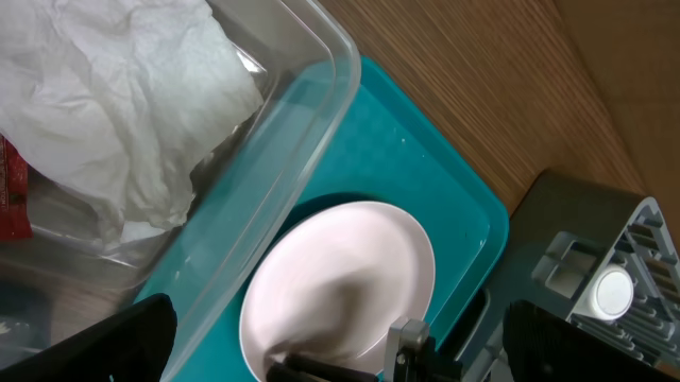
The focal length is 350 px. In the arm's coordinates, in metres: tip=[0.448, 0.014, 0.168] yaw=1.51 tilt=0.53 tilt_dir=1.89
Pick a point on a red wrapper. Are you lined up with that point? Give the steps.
Red wrapper: pixel (17, 181)
Where the gripper would land: (266, 232)
Gap right in the picture: about -0.100 m
Gap up in the picture: about 0.017 m
Picture right, in the arm's axes = (cos(yaw), sin(yaw)) = (cos(1.51), sin(1.51)) = (0.061, 0.998)
Picture up, in the arm's axes = (-sin(yaw), cos(yaw)) = (-0.998, 0.061)
Move = gap right * picture right + gap up * picture up = -0.100 * (0.061, 0.998) + 0.017 * (-0.998, 0.061) = (-0.023, -0.099) m
Goal = tip + move = (0.448, 0.014) + (-0.023, -0.099) = (0.425, -0.085) m
Distance to move = sqrt((-0.023)^2 + (-0.099)^2) = 0.102 m
Lined up (within 0.02 m)? 0.102 >= 0.02, so no
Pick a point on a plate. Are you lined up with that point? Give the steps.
Plate: pixel (343, 279)
Where the gripper would land: (266, 232)
Gap right in the picture: about 0.096 m
Gap up in the picture: about -0.100 m
Picture right, in the arm's axes = (cos(yaw), sin(yaw)) = (cos(1.51), sin(1.51)) = (0.061, 0.998)
Picture up, in the arm's axes = (-sin(yaw), cos(yaw)) = (-0.998, 0.061)
Move = gap right * picture right + gap up * picture up = 0.096 * (0.061, 0.998) + (-0.100) * (-0.998, 0.061) = (0.106, 0.090) m
Goal = tip + move = (0.448, 0.014) + (0.106, 0.090) = (0.554, 0.104) m
Distance to move = sqrt(0.106^2 + 0.090^2) = 0.139 m
Lined up (within 0.02 m)? 0.139 >= 0.02, so no
